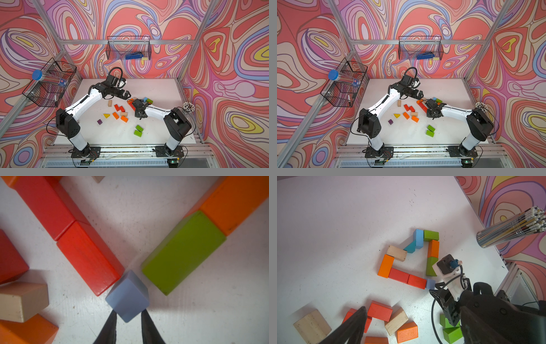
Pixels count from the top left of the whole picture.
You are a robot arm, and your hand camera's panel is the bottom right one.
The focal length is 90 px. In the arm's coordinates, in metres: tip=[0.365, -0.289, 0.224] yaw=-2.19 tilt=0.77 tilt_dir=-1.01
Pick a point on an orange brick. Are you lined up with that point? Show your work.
Orange brick: pixel (386, 266)
Going straight down, the gripper lands at: (388, 291)
Gap right in the picture ≈ -0.013 m
Gap up in the picture ≈ 0.068 m
Picture right, in the arm's axes = (cos(yaw), sin(yaw)) = (cos(-2.19), sin(-2.19)) = (-0.580, -0.814)
Picture up, in the arm's axes = (-sin(yaw), cos(yaw)) = (0.814, -0.580)
Move = gap right × picture right + gap up × picture up = -0.013 × (-0.580, -0.814) + 0.068 × (0.814, -0.580) = (0.063, -0.029) m
New position = tip + move = (0.365, -0.289) + (0.063, -0.029) = (0.428, -0.318) m
Length of the move = √(0.063² + (-0.029)²) = 0.069 m
Lined up (within 0.02 m)? 0.069 ≥ 0.02, so no
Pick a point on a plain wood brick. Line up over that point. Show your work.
Plain wood brick: pixel (396, 253)
Going straight down, the gripper lands at: (388, 291)
Gap right in the picture ≈ 0.016 m
Gap up in the picture ≈ 0.107 m
Picture right, in the arm's axes = (cos(yaw), sin(yaw)) = (cos(-2.19), sin(-2.19)) = (-0.580, -0.814)
Picture up, in the arm's axes = (-sin(yaw), cos(yaw)) = (0.814, -0.580)
Move = gap right × picture right + gap up × picture up = 0.016 × (-0.580, -0.814) + 0.107 × (0.814, -0.580) = (0.078, -0.075) m
New position = tip + move = (0.365, -0.289) + (0.078, -0.075) = (0.443, -0.364) m
Length of the move = √(0.078² + (-0.075)²) = 0.108 m
Lined up before moving (within 0.02 m)? 0.108 ≥ 0.02, so no
